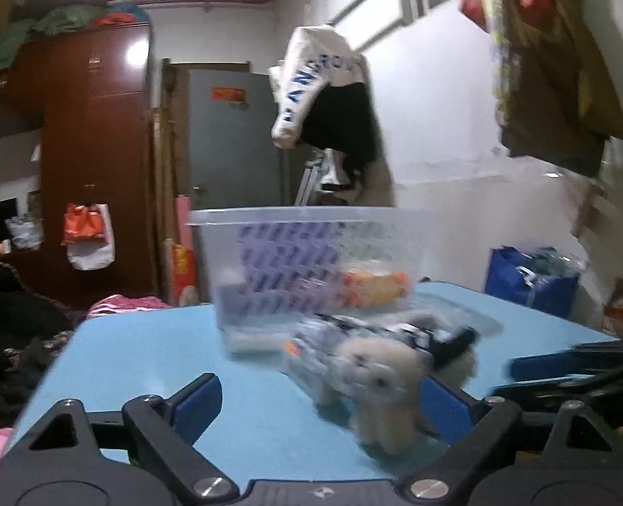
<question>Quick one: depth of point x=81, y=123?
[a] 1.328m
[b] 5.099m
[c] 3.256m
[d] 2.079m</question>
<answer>[d] 2.079m</answer>
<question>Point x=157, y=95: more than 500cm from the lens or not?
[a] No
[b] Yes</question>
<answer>[a] No</answer>
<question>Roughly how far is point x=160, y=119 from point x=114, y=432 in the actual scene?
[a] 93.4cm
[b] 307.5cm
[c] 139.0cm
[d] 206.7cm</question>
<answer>[b] 307.5cm</answer>
